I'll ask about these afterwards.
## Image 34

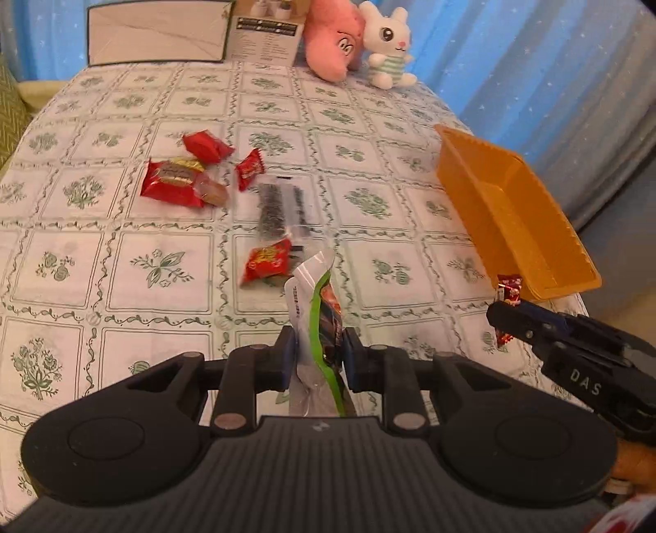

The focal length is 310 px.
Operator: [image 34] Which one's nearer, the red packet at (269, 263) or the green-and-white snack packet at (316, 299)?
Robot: green-and-white snack packet
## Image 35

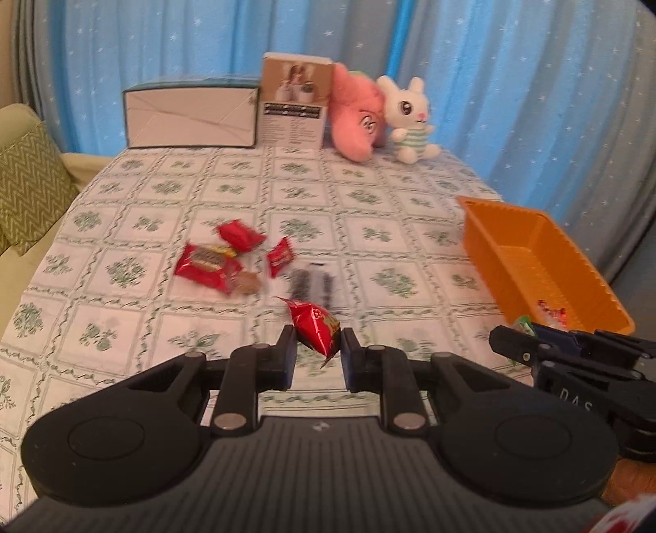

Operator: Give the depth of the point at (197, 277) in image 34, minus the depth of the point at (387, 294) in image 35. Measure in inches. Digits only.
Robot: -4.0
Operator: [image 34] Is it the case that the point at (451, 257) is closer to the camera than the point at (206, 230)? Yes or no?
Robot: No
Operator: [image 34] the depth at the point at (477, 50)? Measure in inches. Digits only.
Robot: 26.2
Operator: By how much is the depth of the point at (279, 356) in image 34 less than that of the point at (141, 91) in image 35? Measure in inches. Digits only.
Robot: 13.7
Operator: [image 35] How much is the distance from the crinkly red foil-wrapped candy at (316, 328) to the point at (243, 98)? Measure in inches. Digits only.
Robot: 19.9
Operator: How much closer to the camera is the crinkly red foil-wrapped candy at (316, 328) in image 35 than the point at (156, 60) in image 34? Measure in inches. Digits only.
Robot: 10.4
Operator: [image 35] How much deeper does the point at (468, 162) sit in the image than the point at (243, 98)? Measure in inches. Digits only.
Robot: 14.9
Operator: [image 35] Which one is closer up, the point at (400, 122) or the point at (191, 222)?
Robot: point at (191, 222)
